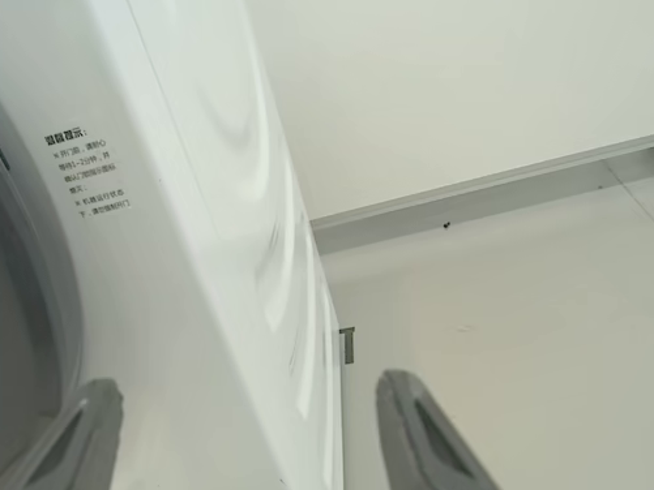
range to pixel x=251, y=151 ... 548 mm
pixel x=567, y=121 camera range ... 992 mm
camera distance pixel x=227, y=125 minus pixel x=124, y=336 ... 107 mm
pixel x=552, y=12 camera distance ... 914 mm
